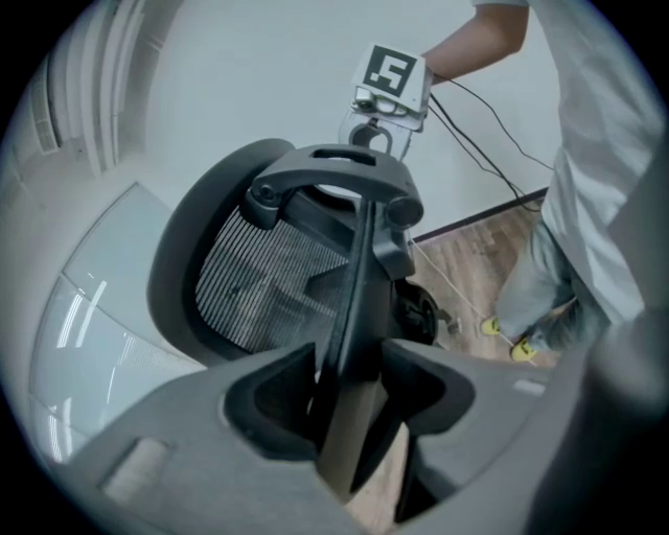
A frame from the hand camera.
What is the distance between the camera and pixel 435,248?
approximately 109.9 cm
How far away from the viewer does pixel 441,208 sit?
approximately 100.2 cm
Who is nearer to the camera, pixel 463,347 or pixel 477,238?
pixel 463,347
the depth at pixel 457,199?
approximately 91.9 cm
How far back from the lens is pixel 460,221?
approximately 101.7 cm
